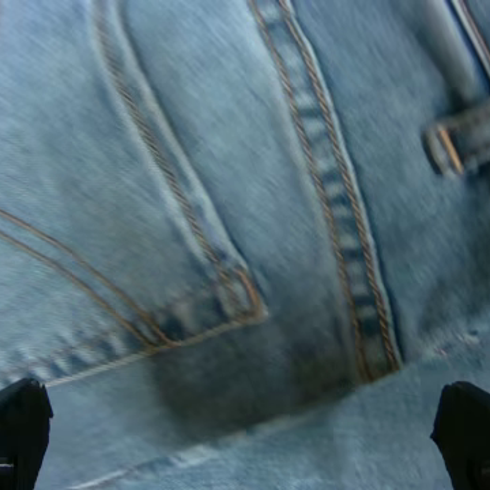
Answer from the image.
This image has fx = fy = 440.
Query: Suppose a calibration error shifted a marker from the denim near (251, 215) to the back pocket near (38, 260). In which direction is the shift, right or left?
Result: Left
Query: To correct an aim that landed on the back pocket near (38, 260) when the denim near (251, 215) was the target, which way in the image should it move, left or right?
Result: Right
